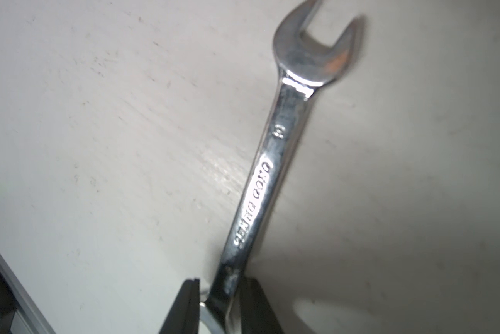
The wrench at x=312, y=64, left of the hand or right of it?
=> right
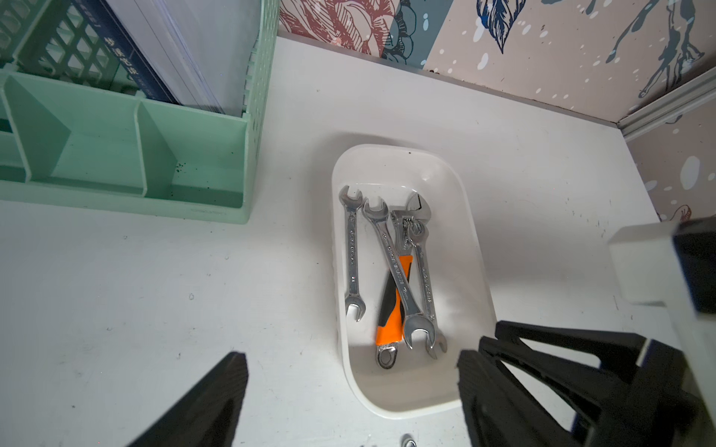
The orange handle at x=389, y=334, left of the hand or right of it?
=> right
